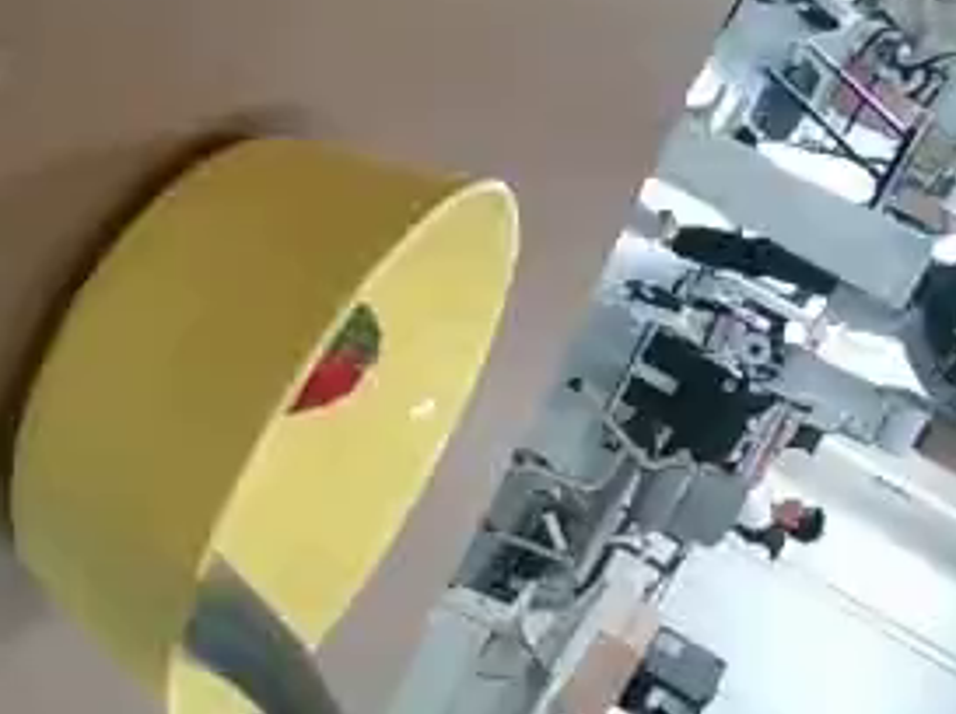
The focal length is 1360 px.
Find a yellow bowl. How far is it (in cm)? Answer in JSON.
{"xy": [253, 418], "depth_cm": 20.1}
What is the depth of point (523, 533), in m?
5.368
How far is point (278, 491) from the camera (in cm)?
29.6
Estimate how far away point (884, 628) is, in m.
6.572
